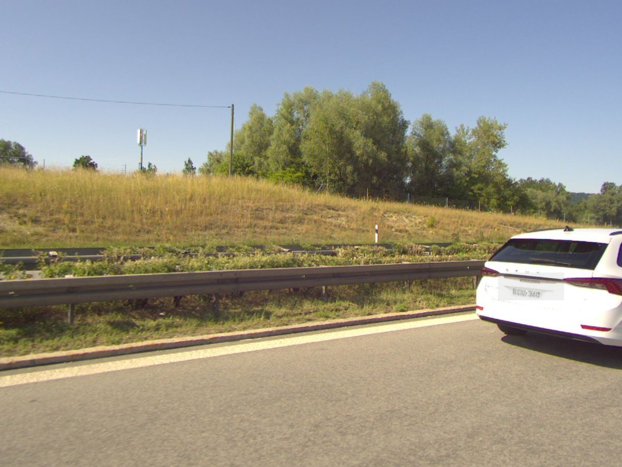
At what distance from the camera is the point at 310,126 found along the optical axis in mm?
49417

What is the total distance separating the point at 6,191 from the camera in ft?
74.4

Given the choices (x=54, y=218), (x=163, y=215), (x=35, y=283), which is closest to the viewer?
(x=35, y=283)

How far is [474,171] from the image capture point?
67.2 metres

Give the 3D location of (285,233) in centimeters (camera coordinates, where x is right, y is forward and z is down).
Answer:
(-159, 2877, 3)

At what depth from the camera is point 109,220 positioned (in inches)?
932

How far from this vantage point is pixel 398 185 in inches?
2420

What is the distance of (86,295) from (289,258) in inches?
133

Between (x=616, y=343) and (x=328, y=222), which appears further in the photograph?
(x=328, y=222)

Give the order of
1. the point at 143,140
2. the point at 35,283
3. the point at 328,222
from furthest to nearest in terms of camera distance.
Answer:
the point at 143,140 → the point at 328,222 → the point at 35,283

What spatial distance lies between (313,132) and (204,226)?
1023 inches

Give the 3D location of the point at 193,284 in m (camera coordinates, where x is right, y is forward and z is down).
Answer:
(-1.57, 6.14, 0.65)

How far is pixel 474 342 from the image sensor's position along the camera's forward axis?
3911mm

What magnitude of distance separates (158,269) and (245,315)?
1.39 metres

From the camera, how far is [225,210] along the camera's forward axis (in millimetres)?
28879

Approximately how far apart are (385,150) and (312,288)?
47224mm

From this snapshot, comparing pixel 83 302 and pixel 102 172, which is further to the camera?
pixel 102 172

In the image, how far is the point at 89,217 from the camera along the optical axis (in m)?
23.3

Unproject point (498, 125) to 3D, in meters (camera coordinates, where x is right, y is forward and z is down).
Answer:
(27.17, 72.08, -15.25)

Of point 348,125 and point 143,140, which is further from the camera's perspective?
point 143,140

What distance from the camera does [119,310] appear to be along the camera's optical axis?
6231mm

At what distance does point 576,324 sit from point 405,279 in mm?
1737

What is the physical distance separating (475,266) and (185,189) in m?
26.3
